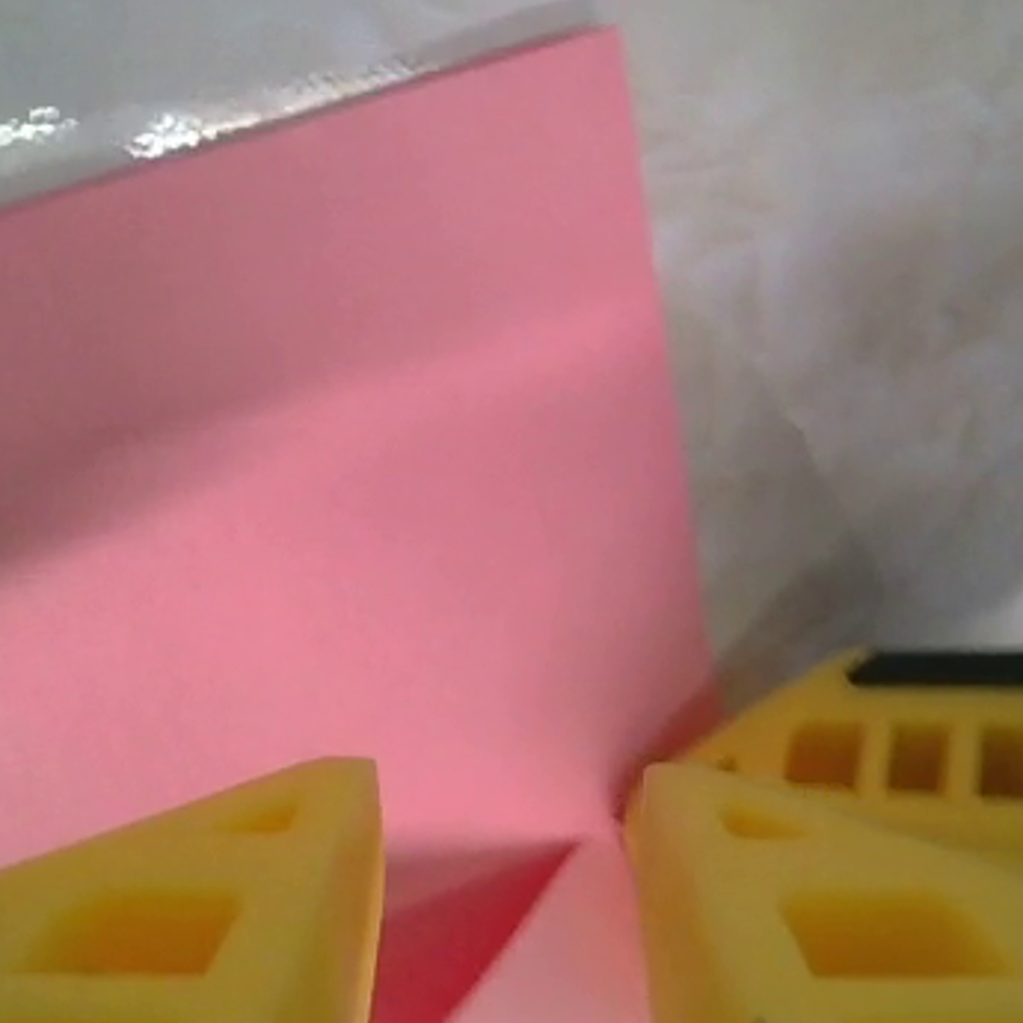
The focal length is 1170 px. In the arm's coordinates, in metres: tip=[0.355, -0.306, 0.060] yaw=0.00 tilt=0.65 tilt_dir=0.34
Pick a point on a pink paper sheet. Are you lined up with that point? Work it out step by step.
Pink paper sheet: pixel (170, 481)
Where the gripper would land, going straight down: (281, 620)
Error right in the image ≈ -0.011 m
Error up in the image ≈ 0.018 m
Image right, in the arm's axes = (cos(yaw), sin(yaw)) = (cos(0.00), sin(0.00)) = (1.000, 0.000)
Image up, in the arm's axes = (-sin(yaw), cos(yaw)) = (0.000, 1.000)
Move = error right × image right + error up × image up = -0.011 × (1.000, 0.000) + 0.018 × (0.000, 1.000) = (-0.011, 0.018) m
New position = tip + move = (0.355, -0.306) + (-0.011, 0.018) = (0.344, -0.288) m
Length of the move = √((-0.011)² + 0.018²) = 0.021 m
Lined up (within 0.02 m)? 0.021 ≥ 0.02, so no
